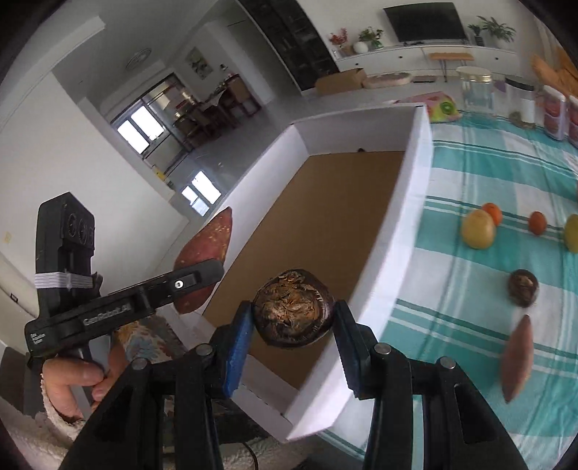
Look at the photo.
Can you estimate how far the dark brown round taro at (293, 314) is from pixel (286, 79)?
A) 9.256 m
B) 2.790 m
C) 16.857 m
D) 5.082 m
D) 5.082 m
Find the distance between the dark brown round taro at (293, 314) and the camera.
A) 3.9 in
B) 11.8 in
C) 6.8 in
A) 3.9 in
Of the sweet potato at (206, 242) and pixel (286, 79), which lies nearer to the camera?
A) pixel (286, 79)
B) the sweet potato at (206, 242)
B) the sweet potato at (206, 242)
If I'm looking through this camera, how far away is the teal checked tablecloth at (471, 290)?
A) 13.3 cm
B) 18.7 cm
B) 18.7 cm
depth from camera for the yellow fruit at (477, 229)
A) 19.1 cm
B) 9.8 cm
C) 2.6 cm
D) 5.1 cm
A) 19.1 cm
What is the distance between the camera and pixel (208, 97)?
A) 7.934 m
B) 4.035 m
B) 4.035 m
